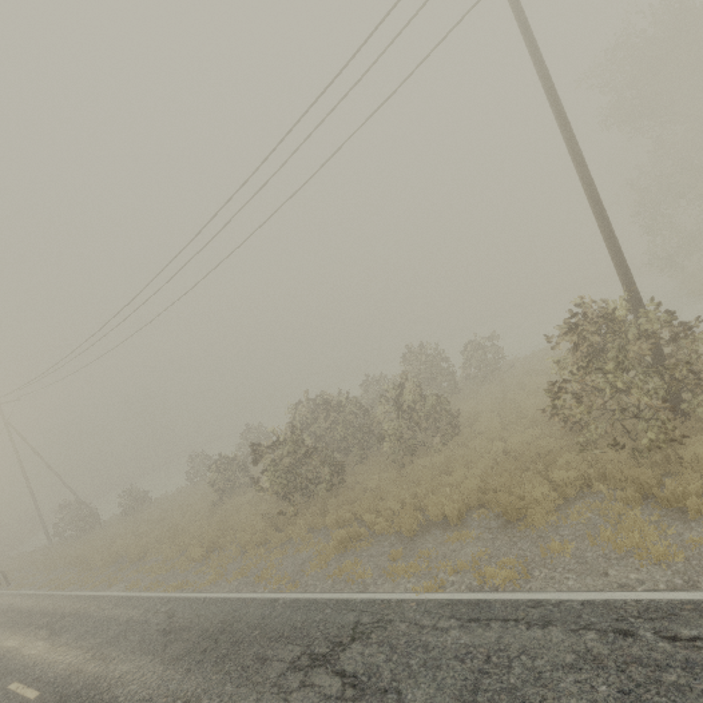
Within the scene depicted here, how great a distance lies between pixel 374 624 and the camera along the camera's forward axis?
7053 millimetres

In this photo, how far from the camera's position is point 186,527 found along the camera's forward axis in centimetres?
1905

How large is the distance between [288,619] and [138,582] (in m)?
9.33

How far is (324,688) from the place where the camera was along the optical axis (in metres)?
5.96

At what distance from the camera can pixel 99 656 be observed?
9676 mm

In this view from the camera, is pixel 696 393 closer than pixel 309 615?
No

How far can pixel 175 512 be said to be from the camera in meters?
22.6

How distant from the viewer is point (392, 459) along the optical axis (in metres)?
15.8

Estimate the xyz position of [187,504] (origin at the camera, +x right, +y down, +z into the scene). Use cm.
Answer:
(-948, 890, 2375)

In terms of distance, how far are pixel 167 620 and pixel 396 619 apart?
6753mm

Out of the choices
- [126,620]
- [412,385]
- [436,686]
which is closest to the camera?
[436,686]

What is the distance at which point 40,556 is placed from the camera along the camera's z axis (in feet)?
92.2

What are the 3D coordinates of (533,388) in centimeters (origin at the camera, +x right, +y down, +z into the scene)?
(776, 166, 1865)

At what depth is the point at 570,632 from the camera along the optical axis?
543 cm

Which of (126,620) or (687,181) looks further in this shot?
(687,181)

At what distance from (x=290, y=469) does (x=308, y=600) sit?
22.1 ft

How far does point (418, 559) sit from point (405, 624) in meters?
2.29

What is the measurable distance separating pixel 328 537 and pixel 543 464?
6149 millimetres

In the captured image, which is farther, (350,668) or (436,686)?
(350,668)

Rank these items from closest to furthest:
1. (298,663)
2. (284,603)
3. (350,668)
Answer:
1. (350,668)
2. (298,663)
3. (284,603)
